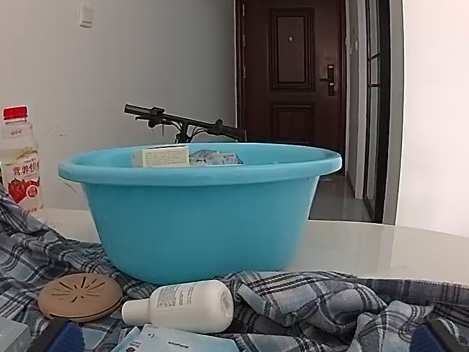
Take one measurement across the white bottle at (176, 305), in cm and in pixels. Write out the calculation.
Actual span ≈ 3.3 cm
Endpoints: (176, 284), (178, 329)
Span in the image = √((178 − 176)² + (329 − 284)²) = 45 px
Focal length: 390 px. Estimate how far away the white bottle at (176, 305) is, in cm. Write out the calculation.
Depth = focal length × actual span ÷ span in the image = 390 × 3.3 ÷ 45 = 28.6 cm
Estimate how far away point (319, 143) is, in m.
4.205
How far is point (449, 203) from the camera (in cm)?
152.2
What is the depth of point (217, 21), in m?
3.242
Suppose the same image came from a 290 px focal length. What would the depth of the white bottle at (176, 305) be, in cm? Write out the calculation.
Depth = focal length × actual span ÷ span in the image = 290 × 3.3 ÷ 45 = 21.3 cm
